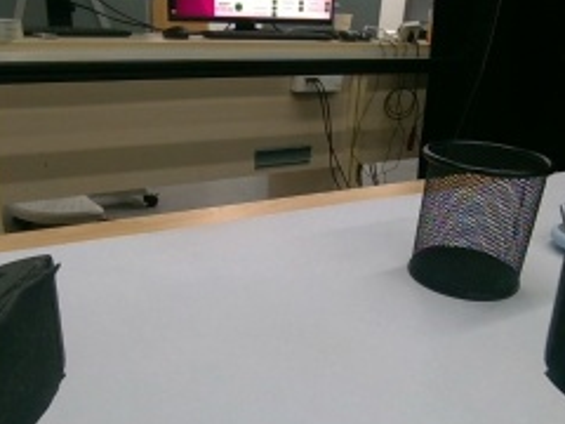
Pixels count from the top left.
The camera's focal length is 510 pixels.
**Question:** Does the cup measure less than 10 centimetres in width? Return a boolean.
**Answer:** True

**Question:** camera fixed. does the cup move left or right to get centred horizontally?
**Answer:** Left.

